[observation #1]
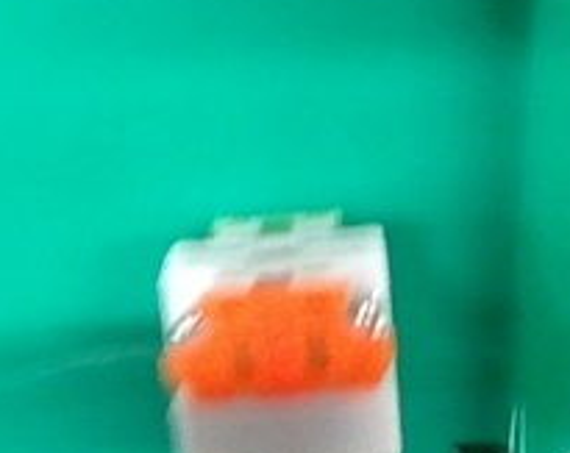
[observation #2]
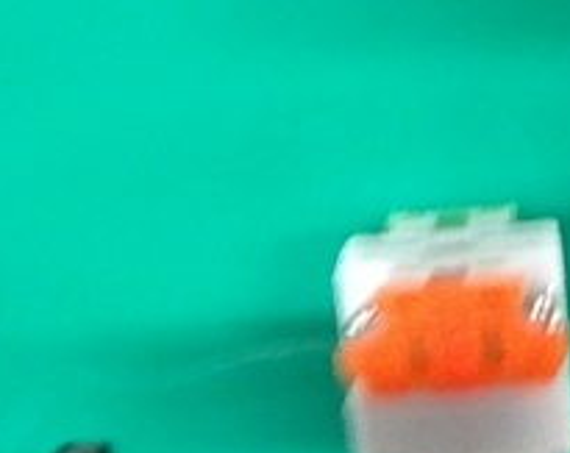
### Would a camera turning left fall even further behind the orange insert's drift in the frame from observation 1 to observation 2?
yes

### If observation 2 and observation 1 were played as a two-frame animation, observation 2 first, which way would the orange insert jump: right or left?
left

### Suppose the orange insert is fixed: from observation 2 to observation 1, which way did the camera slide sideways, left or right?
right

